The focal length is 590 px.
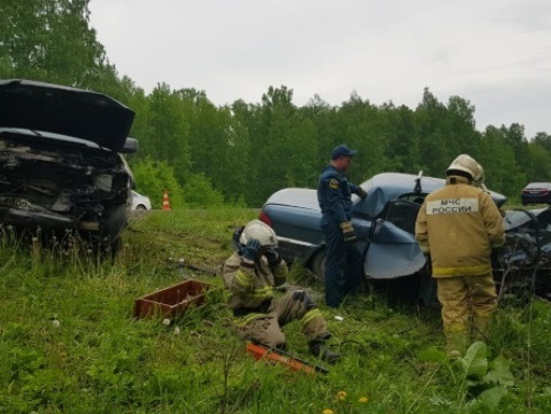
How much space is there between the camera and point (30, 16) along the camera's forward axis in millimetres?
27619

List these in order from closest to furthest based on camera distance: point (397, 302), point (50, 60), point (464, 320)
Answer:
point (464, 320) < point (397, 302) < point (50, 60)

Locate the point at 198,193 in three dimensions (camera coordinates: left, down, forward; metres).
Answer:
(5.26, -0.91, 39.82)

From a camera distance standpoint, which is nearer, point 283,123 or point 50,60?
point 50,60

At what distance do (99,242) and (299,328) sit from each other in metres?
2.50

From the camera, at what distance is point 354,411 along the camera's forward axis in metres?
2.80

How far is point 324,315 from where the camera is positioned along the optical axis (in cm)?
566

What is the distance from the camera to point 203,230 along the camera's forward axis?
10.2m

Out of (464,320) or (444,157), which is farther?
(444,157)

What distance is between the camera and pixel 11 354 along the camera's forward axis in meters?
3.56

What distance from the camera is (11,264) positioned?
5.59 metres

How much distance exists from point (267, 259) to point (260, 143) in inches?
1709

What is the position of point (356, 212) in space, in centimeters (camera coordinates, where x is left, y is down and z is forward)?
(-88, 7, 644)

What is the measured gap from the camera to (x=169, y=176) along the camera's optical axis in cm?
3513

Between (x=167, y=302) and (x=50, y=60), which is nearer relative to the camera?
(x=167, y=302)

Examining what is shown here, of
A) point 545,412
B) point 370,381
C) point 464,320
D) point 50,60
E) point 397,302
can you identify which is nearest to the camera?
point 545,412

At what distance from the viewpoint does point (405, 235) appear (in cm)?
575

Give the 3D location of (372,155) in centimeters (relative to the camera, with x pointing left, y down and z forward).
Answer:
(-776, -408, 4767)

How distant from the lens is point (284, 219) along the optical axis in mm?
7398

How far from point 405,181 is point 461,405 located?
3.94 meters

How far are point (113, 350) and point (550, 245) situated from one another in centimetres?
402

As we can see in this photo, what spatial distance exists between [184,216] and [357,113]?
44.3m

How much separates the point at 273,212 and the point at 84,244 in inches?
100
